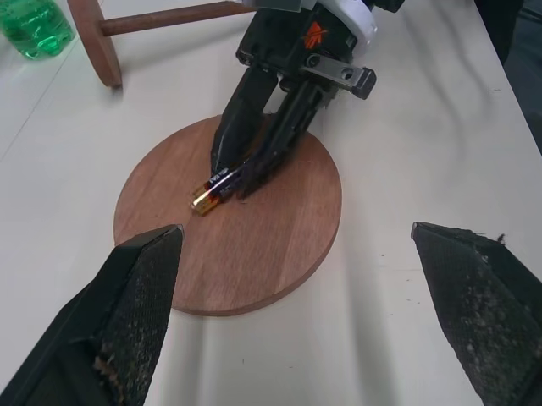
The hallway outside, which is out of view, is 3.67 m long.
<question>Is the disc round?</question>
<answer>Yes, it's round.</answer>
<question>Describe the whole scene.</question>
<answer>A black robotic gripper holds a battery over a round brown wooden disc on a white surface. A wooden piece with a rod and a clear green object sit near the top left. Two dark gripper fingers show at the lower left and right edges.</answer>
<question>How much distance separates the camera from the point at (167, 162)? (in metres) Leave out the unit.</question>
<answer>0.233</answer>
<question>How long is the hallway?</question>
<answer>The hallway is 3.67 m long.</answer>
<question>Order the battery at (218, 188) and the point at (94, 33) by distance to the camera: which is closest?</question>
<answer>battery at (218, 188)</answer>
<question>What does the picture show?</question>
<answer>It shows a robotic gripper holding a small battery at a round wooden board on a white table.</answer>
